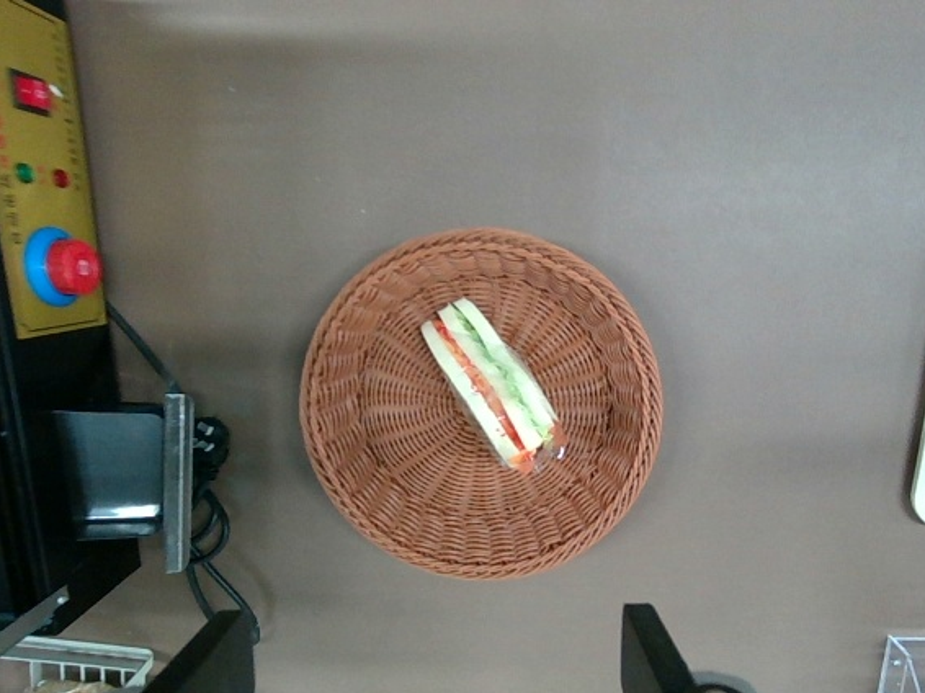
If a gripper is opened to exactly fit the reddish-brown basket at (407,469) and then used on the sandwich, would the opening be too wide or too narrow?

too wide

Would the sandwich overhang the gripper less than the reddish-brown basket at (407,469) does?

yes

